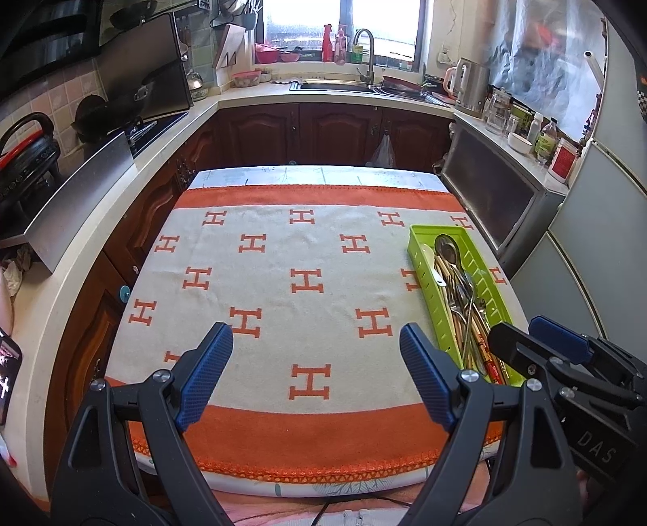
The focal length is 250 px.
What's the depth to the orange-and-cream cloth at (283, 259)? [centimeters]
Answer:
39.5 centimeters
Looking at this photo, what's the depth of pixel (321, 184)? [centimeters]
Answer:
55.0 centimeters
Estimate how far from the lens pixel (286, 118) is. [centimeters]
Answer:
93.8 centimeters
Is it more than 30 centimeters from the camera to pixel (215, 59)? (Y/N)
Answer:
Y
